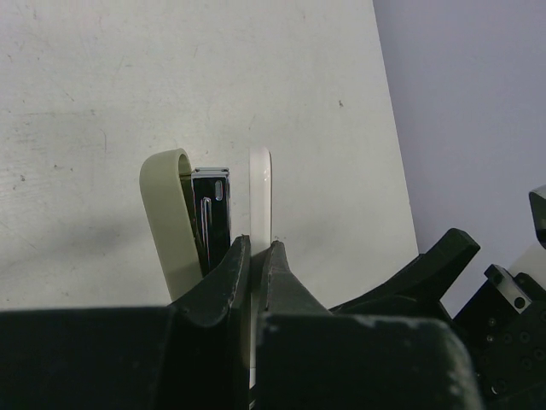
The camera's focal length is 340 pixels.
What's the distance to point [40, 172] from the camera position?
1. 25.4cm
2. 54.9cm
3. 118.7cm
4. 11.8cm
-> 1. 25.4cm
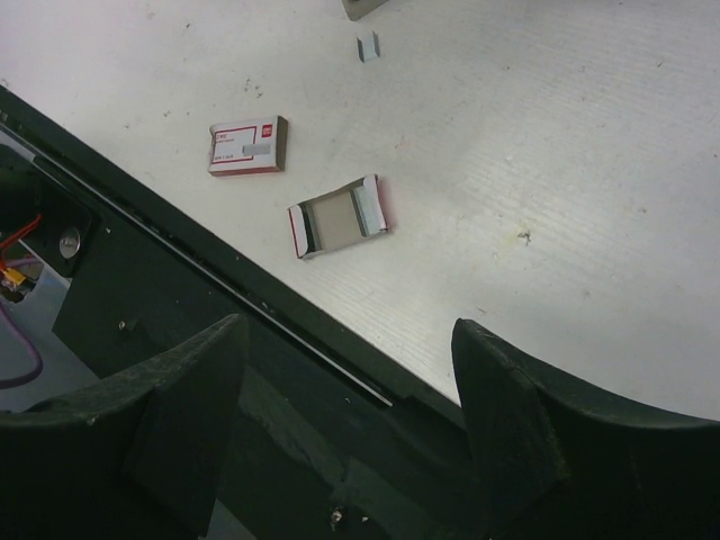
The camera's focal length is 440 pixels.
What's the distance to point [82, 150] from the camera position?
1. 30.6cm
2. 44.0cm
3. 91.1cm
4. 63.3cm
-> 2. 44.0cm
